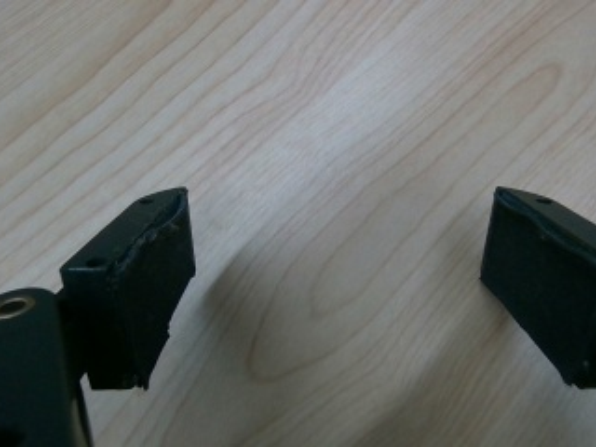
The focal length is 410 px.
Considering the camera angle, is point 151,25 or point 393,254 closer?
point 393,254

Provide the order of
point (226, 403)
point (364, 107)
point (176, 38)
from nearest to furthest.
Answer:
1. point (226, 403)
2. point (364, 107)
3. point (176, 38)

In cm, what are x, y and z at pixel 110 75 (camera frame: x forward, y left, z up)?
(14.1, 6.5, 5.1)

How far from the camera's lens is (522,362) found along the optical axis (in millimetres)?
93

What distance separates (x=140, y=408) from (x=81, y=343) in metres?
0.042

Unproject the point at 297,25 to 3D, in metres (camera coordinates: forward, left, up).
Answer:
(0.139, 0.000, 0.068)

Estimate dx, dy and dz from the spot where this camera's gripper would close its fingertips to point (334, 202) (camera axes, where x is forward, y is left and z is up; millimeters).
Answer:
(6, -2, 1)

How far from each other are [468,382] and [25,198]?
5.38 inches

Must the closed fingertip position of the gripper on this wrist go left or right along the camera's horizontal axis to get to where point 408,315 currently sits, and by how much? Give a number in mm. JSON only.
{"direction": "right", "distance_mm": 19}

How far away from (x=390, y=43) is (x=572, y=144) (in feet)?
0.207

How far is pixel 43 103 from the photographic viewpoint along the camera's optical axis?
0.461ft

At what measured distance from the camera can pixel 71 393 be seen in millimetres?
52

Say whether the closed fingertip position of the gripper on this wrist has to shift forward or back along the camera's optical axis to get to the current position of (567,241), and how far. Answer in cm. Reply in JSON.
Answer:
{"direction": "back", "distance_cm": 3.9}

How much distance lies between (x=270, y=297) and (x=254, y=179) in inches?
1.39

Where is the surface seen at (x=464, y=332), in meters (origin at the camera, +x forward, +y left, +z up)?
(0.097, -0.041, -0.026)

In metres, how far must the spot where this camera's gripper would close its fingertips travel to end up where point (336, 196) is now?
0.008

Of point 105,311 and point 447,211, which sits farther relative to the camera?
point 447,211

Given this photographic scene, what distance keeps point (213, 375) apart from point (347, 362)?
0.109 ft

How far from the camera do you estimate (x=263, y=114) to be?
0.127m

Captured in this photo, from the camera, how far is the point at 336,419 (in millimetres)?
94

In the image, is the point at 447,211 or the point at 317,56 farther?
the point at 317,56

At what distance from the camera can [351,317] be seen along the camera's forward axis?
101 millimetres

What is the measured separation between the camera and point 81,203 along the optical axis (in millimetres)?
124

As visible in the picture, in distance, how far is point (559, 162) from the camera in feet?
0.358

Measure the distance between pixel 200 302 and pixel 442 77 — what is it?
0.323ft

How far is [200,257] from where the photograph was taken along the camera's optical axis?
0.113 metres

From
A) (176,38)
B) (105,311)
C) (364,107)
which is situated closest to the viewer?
(105,311)
